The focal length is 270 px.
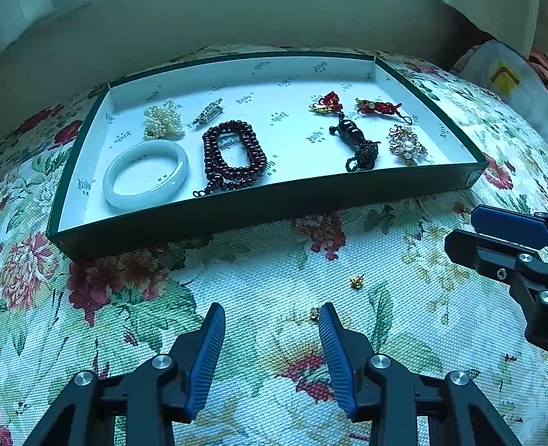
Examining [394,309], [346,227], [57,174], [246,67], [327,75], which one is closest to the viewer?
[394,309]

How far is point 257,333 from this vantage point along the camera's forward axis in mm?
131

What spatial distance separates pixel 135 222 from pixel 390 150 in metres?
0.210

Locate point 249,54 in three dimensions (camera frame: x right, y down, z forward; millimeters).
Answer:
(-27, -194, 266)

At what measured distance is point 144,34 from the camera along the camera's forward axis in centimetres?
36.7

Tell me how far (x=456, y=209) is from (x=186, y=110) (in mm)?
268

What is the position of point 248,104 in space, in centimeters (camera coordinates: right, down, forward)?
(-2.6, -12.0, 25.6)

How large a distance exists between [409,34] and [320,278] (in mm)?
746

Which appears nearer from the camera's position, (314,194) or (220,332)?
(220,332)

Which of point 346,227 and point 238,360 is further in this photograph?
point 346,227

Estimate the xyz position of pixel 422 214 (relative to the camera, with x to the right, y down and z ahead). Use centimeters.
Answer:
(11.2, -0.8, 18.4)

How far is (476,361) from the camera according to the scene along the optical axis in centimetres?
11.8

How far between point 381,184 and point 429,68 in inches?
20.54

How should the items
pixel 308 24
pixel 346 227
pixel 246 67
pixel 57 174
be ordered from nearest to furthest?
pixel 346 227
pixel 57 174
pixel 246 67
pixel 308 24

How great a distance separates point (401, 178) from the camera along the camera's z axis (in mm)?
165

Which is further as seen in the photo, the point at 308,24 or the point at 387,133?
the point at 308,24

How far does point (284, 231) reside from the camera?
0.554 ft

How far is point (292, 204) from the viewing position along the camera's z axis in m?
0.160

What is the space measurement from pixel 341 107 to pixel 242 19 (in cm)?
35.9

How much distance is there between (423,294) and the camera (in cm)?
14.6

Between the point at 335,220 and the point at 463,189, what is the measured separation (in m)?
0.143

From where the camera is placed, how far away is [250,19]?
1.393 feet

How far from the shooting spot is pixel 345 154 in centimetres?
21.5
